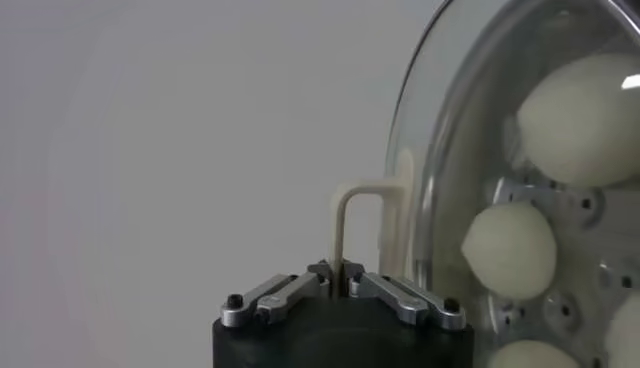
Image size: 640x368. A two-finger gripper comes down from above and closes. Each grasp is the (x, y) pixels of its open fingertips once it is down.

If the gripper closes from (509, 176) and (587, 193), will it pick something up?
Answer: No

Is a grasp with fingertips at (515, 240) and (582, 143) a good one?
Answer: No

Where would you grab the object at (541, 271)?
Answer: [[518, 190], [524, 315]]

